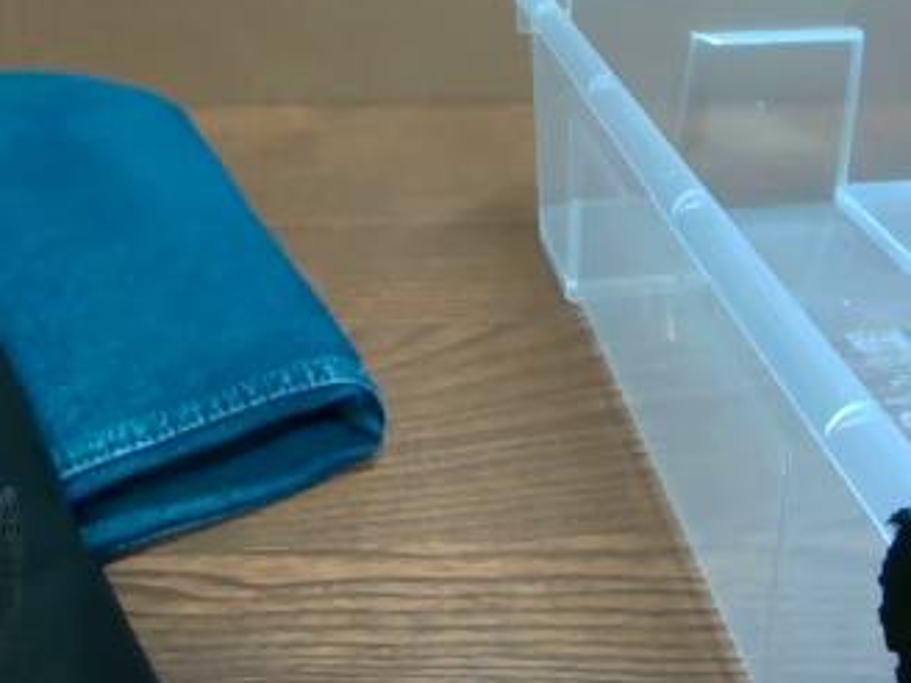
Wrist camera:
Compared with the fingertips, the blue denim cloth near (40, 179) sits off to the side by 183 mm left.
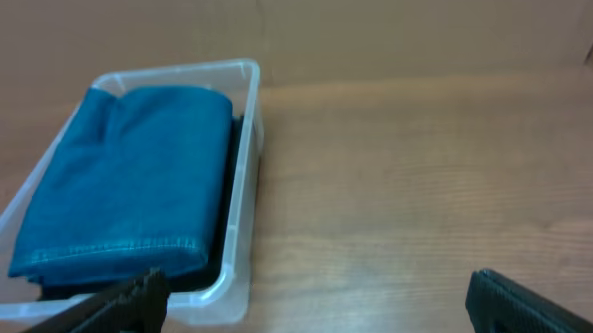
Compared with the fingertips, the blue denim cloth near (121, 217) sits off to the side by 214 mm left.
